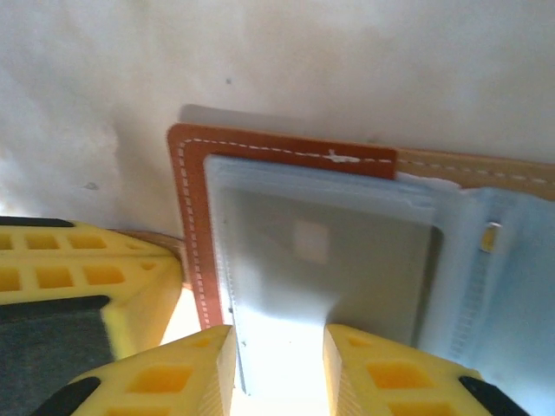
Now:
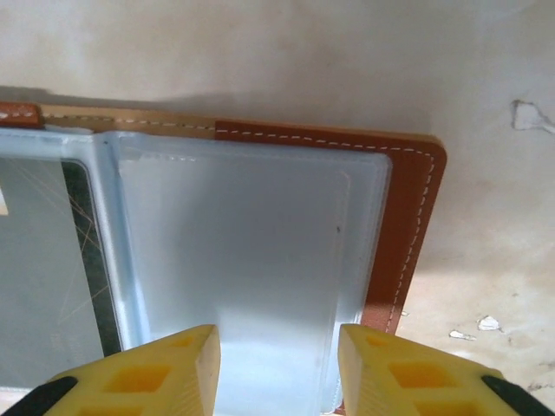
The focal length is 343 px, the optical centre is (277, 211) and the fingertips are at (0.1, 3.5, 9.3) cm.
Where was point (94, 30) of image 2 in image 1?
[509, 59]
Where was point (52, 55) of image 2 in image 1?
[433, 92]
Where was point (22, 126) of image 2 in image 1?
[371, 173]
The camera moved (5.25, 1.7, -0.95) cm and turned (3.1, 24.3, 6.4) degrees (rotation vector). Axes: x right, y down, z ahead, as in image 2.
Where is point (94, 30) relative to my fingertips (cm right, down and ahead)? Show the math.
Same point in image 1: (509, 59)
Lens distortion: small
With the camera's turn undone = (509, 59) rotated by (-3.1, -24.3, -6.4) degrees = (320, 88)
Disparity in x = 320 − 94 = 226 px
Pixels from centre = 320 − 277 = 43 px
Depth = (focal length × move right − pixels from centre × move ahead) / disparity = (343 × 5.25 − 43 × (-0.95)) / 226 = (1800.75 − (-40.85)) / 226 = 1841.6 / 226 = 8.1 cm
Right of the camera = (x − centre x) × depth / focal length = (94 − 277) × 8.1 / 343 = -4.3 cm
Down from the camera = (y − centre y) × depth / focal length = (30 − 211) × 8.1 / 343 = -4.3 cm
Offset = (right, down, depth) − fingertips = (-4.3, -4.3, 8.1) − (0.1, 3.5, 9.3) = (-4.4, -7.8, -1.2) cm
If I closed now, would that point be between the fingertips? no
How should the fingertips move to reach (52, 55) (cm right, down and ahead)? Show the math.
Same point in image 1: (433, 92)
Lens distortion: small
With the camera's turn undone = (433, 92) rotated by (-3.1, -24.3, -6.4) degrees = (266, 114)
Disparity in x = 266 − 52 = 214 px
Pixels from centre = 266 − 277 = -11 px
Depth = (focal length × move right − pixels from centre × move ahead) / disparity = (343 × 5.25 − (-11) × (-0.95)) / 214 = (1800.75 − 10.45) / 214 = 1790.3 / 214 = 8.4 cm
Right of the camera ≈ -5.6 cm
Down from the camera ≈ -3.9 cm
Offset = (right, down, depth) − fingertips = (-5.6, -3.9, 8.4) − (0.1, 3.5, 9.3) = (-5.7, -7.4, -0.9) cm
If I closed now, would that point be between the fingertips? no
